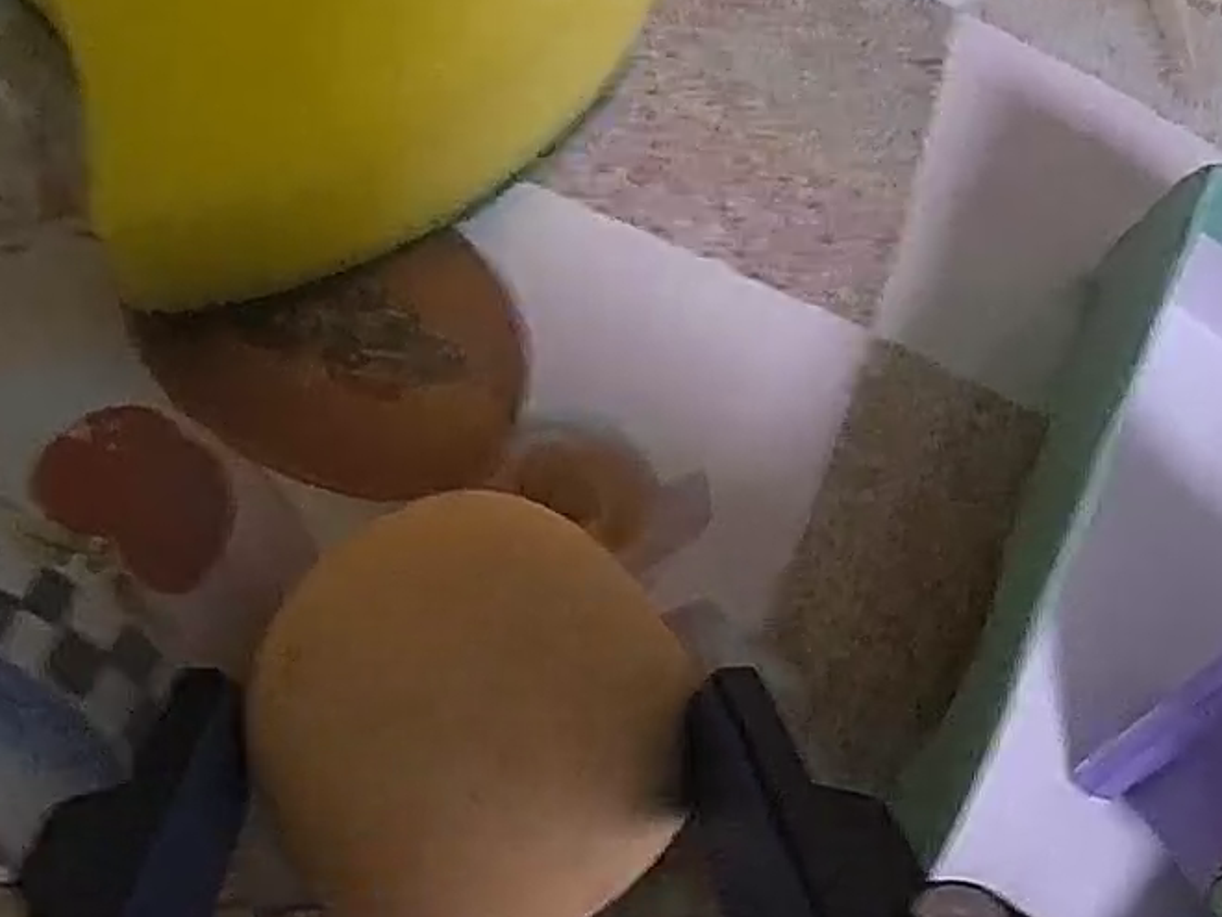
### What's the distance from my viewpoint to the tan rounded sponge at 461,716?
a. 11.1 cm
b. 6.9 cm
a.

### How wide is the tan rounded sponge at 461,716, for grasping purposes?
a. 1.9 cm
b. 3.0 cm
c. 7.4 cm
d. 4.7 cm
d.

